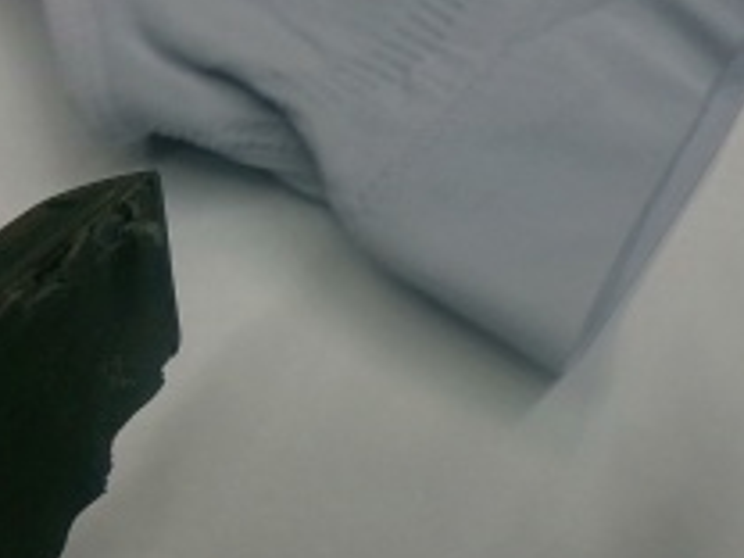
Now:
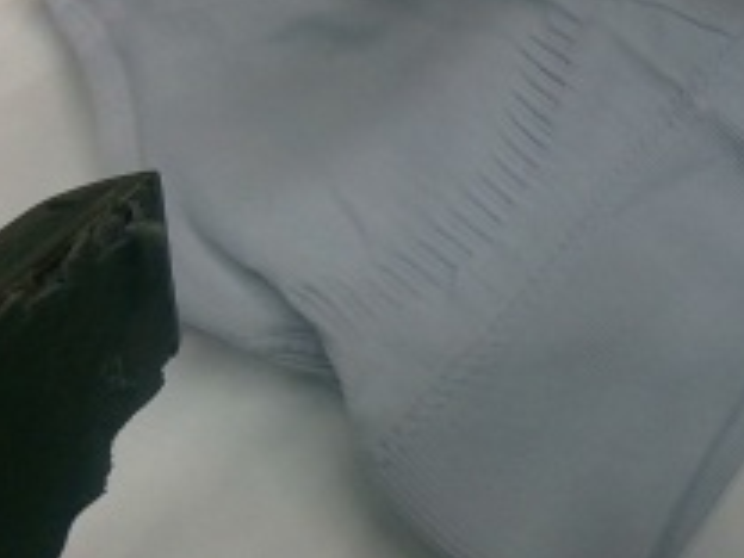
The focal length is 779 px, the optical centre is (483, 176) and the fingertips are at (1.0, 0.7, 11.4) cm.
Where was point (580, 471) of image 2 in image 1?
[534, 227]
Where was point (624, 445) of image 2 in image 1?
[569, 206]
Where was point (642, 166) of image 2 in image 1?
out of view
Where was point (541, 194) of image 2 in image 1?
[478, 15]
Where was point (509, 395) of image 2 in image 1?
[468, 164]
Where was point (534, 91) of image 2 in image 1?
out of view
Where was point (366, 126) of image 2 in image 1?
out of view
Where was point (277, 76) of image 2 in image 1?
out of view
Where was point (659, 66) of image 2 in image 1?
out of view
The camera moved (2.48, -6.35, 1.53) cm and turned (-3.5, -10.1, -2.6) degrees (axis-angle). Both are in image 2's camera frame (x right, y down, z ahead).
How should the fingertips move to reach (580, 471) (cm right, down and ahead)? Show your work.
In image 1: (534, 227)
Lens distortion: small
With the camera's turn undone = (534, 227) rotated by (3.5, 10.1, 2.6) degrees = (673, 185)
Disparity in y = 185 - 471 = -286 px
Pixels from centre = 185 - 176 = 9 px
Depth = (focal length * move down - pixels from centre * move ahead) / disparity = (779 * (-6.35) - 9 * 1.53) / (-286) = (-4946.65 - 13.77) / (-286) = -4960.42 / (-286) = 17.3 cm
Right of the camera = (x - centre x) * depth / focal length = (580 - 483) * 17.3 / 779 = 2.2 cm
Down from the camera = (y - centre y) * depth / focal length = (471 - 176) * 17.3 / 779 = 6.6 cm
Offset = (right, down, depth) - fingertips = (2.2, 6.6, 17.3) - (1.0, 0.7, 11.4) = (1.2, 5.9, 5.9) cm
Would the fingertips close on that exact spot? no
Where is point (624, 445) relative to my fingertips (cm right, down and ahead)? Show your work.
In image 1: (569, 206)
Lens distortion: small
With the camera's turn undone = (569, 206) rotated by (3.5, 10.1, 2.6) degrees = (712, 166)
Disparity in y = 166 - 445 = -279 px
Pixels from centre = 166 - 176 = -10 px
Depth = (focal length * move down - pixels from centre * move ahead) / disparity = (779 * (-6.35) - (-10) * 1.53) / (-279) = (-4946.65 - (-15.3)) / (-279) = -4931.35 / (-279) = 17.7 cm
Right of the camera = (x - centre x) * depth / focal length = (624 - 483) * 17.7 / 779 = 3.2 cm
Down from the camera = (y - centre y) * depth / focal length = (445 - 176) * 17.7 / 779 = 6.1 cm
Offset = (right, down, depth) - fingertips = (3.2, 6.1, 17.7) - (1.0, 0.7, 11.4) = (2.2, 5.4, 6.3) cm
Would the fingertips close on that exact spot? no
